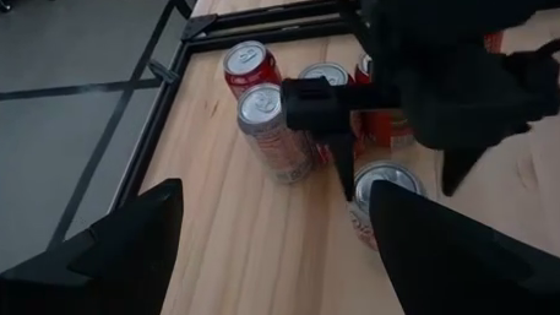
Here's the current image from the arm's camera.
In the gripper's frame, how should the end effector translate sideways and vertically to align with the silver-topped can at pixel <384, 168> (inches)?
right: 4.4 in / down: 3.7 in
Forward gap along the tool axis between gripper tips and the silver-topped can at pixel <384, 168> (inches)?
around 8.7 in
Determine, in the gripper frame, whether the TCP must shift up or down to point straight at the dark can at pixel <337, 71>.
down
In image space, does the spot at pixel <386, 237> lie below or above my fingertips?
below
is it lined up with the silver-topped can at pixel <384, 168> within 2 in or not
no
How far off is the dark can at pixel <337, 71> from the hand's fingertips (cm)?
around 32.8 cm
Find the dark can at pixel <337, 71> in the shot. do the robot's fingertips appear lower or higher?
lower
